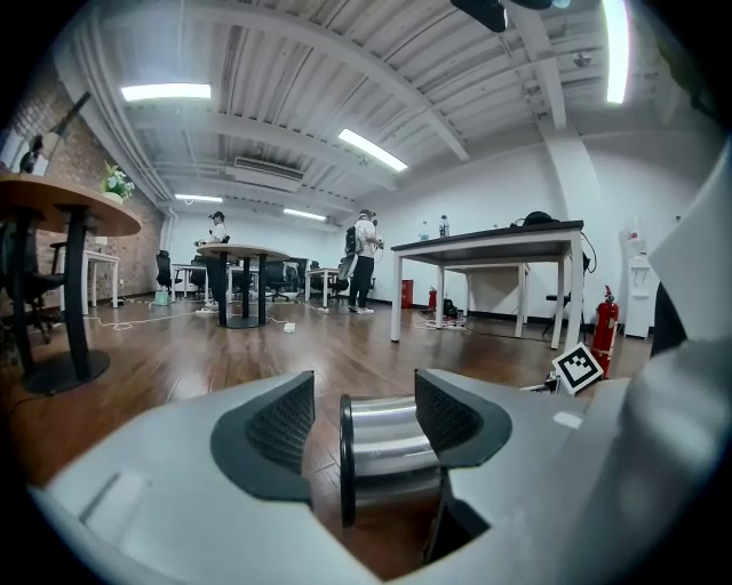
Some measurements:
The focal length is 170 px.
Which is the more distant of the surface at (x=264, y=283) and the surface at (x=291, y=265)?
the surface at (x=291, y=265)

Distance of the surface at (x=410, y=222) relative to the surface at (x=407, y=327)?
2.51 metres

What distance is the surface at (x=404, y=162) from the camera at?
2.39 metres

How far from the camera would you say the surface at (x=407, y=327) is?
1.82 metres

